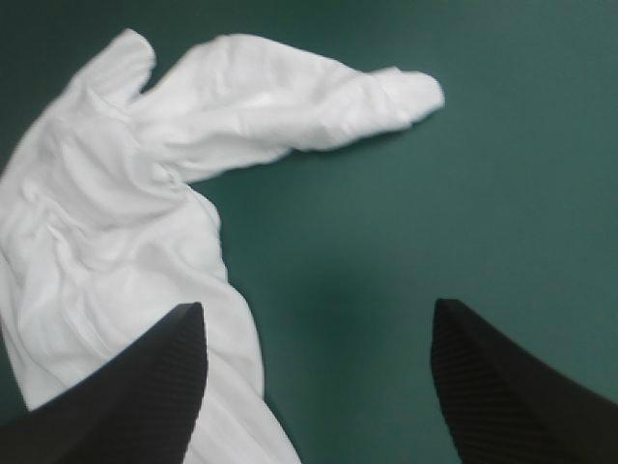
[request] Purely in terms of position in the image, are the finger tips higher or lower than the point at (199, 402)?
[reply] higher
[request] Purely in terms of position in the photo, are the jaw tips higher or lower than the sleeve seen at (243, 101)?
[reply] lower
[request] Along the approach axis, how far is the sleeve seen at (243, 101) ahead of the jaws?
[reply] about 24.1 centimeters
